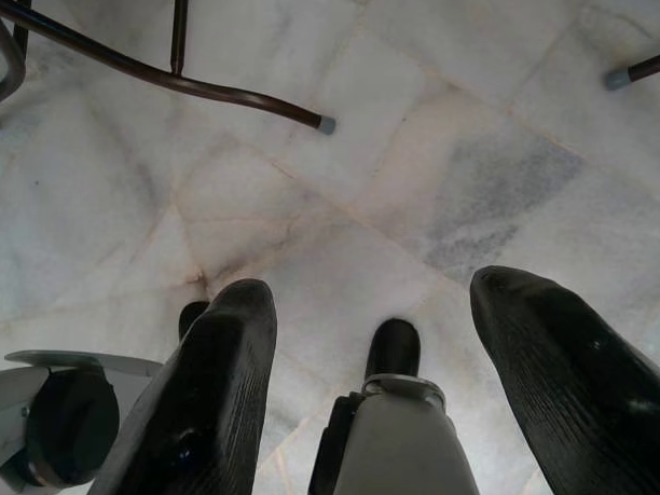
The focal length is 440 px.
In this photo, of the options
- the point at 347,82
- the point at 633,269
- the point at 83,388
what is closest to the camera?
the point at 83,388

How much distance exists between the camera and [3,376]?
12.85 inches

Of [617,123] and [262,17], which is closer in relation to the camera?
[617,123]

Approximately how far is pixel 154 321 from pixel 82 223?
222 mm

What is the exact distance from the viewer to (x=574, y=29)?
0.66m

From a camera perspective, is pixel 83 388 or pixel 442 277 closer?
pixel 83 388

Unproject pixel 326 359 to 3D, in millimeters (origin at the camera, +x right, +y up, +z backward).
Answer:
(-6, -169, -657)

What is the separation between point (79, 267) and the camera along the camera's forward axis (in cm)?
74.7

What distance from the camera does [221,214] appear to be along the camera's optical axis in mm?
711

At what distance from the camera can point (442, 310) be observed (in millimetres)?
638

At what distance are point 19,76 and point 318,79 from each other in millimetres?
445

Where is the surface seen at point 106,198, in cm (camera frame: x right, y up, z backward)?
(-38.8, 8.4, -75.2)

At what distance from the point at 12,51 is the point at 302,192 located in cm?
43.6

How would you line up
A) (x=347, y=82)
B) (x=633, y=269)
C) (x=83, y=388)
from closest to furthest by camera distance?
(x=83, y=388)
(x=633, y=269)
(x=347, y=82)

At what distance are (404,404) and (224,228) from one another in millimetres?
503

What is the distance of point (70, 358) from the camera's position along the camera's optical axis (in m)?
0.38

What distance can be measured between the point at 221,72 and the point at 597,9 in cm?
60.4

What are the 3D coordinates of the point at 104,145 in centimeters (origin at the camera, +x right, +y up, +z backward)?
(-40.0, 18.1, -76.7)

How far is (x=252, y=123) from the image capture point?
72.0cm

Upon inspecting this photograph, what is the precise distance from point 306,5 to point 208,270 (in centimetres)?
47.4

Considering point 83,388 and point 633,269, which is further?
point 633,269

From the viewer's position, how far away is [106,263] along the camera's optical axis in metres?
0.74

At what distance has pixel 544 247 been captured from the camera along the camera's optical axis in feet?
2.06
